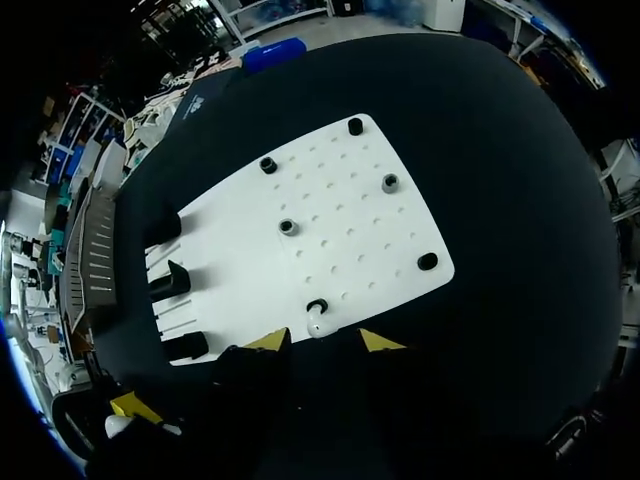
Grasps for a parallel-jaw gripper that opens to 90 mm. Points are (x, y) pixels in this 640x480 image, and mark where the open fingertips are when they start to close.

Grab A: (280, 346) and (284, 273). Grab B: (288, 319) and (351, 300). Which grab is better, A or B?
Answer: B

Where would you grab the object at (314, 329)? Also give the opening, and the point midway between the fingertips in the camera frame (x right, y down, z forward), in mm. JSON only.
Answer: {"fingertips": [[296, 322], [345, 312]], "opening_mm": 36, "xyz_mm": [-2, 46, 140]}

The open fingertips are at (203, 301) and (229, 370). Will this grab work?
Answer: No

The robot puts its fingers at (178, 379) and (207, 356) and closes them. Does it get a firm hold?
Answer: No

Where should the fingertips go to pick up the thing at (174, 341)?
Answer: [[184, 323], [201, 367]]

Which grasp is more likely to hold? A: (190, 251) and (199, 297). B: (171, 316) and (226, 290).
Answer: A

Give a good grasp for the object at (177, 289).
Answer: [[174, 257], [178, 316]]

